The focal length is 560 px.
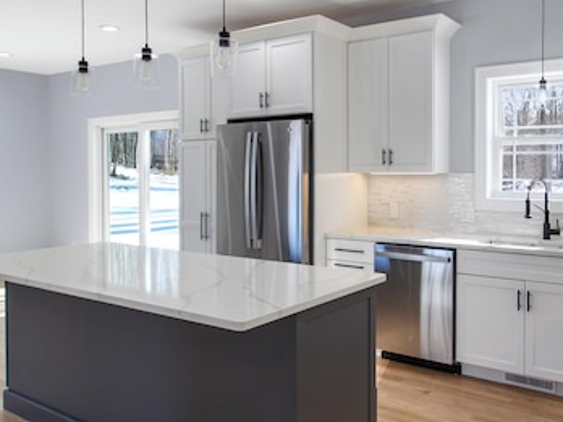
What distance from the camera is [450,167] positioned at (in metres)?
4.12

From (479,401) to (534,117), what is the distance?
2005mm

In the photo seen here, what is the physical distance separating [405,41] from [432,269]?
1.65m

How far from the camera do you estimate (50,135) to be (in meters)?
7.83

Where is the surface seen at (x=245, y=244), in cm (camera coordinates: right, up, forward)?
(-27, -26, 434)

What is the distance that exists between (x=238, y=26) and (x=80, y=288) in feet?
10.9

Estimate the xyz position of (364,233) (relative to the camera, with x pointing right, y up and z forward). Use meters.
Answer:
(0.60, -0.16, 4.02)

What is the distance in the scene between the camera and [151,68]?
2.86 meters

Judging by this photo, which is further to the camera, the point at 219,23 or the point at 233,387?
the point at 219,23

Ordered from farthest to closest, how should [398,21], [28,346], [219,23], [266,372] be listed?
[219,23] > [398,21] > [28,346] > [266,372]

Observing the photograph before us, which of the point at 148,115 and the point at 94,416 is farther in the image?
the point at 148,115

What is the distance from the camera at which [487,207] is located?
3.95m

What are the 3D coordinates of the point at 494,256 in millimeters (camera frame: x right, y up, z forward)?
(1310, -279, 3353)

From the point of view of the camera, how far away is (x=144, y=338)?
2.56m

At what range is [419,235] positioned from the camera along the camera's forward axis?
3912mm

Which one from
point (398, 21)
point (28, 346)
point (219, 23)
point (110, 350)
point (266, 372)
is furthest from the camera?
point (219, 23)

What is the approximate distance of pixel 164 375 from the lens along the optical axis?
2.48 meters

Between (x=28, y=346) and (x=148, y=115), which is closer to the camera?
(x=28, y=346)

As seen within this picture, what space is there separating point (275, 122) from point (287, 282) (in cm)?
207

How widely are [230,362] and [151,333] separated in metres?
0.47

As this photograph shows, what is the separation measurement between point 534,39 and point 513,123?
1.93ft

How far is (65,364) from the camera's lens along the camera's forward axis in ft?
9.72

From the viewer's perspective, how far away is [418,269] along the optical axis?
3.65m
